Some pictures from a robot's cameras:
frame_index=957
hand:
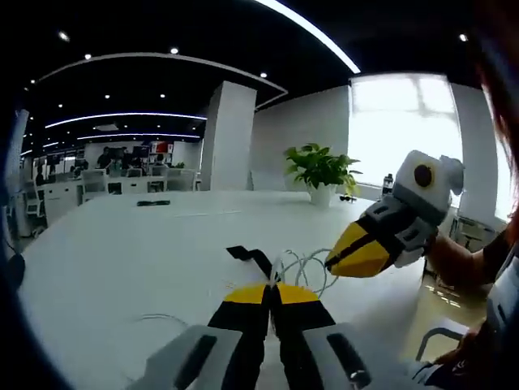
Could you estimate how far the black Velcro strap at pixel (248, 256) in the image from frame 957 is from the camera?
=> It's about 0.29 m away.
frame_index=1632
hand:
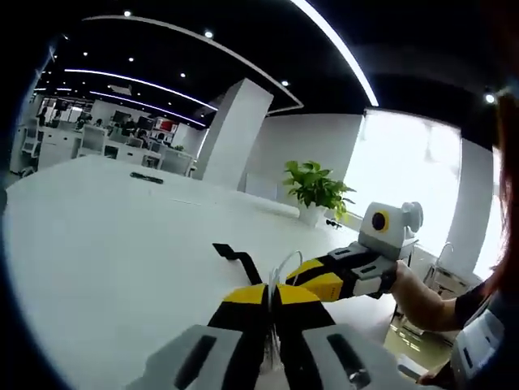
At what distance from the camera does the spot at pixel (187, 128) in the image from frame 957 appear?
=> Around 4.56 m.
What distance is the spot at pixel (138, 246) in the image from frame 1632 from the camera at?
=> Maybe 0.19 m.
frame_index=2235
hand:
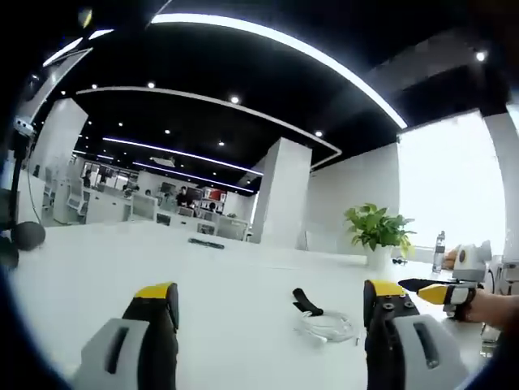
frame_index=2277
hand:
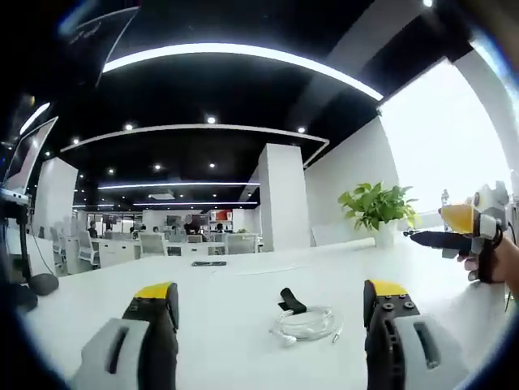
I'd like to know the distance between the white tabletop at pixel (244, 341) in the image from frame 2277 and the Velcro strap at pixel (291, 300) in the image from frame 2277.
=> The distance is about 0.13 m.
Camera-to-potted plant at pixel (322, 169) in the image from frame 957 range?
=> Around 0.84 m.
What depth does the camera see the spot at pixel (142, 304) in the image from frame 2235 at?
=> Its depth is about 0.06 m.
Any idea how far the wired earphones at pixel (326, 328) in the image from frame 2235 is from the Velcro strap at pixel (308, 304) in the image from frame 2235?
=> Around 0.07 m.
